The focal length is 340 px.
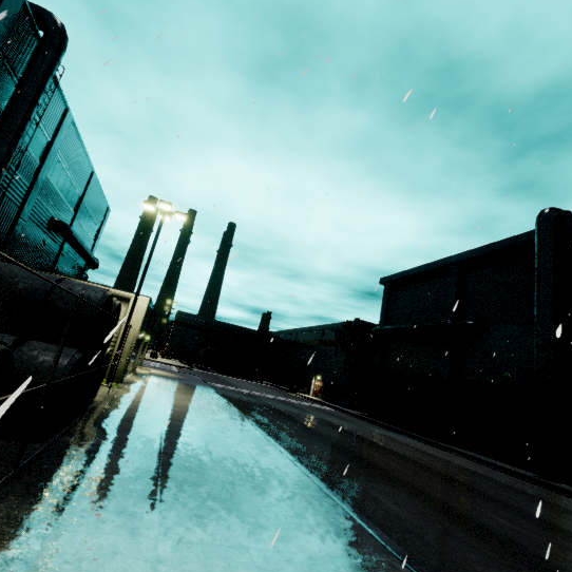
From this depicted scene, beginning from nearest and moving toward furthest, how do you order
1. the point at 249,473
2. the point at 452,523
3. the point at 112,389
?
the point at 249,473 < the point at 452,523 < the point at 112,389

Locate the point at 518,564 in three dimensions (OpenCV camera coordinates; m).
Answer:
(4.74, 5.69, 7.34)

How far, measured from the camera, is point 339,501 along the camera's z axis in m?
7.52

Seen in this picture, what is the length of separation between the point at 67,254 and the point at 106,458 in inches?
1038

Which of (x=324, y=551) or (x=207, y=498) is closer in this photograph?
(x=324, y=551)

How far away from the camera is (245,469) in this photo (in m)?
8.30

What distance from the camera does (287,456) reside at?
34.4ft

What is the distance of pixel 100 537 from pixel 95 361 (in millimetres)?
7800

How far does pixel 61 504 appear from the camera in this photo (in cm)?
504

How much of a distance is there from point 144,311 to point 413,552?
17.2m

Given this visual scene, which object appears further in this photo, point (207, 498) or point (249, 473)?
point (249, 473)

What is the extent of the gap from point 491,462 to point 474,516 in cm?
1369

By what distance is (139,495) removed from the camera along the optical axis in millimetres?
5537

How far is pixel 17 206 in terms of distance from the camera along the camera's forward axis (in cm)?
1810

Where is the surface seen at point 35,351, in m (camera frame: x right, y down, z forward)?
(-5.79, 1.52, 7.60)

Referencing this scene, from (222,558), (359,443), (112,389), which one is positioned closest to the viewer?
(222,558)

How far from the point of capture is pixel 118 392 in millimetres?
15903

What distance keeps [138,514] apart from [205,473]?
252cm

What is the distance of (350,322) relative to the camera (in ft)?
150

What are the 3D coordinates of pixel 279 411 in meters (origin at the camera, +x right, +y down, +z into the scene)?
(-0.57, 9.01, 24.72)

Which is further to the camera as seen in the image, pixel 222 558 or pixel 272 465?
pixel 272 465

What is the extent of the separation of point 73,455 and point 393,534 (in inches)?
268

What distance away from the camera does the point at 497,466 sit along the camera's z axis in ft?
67.8
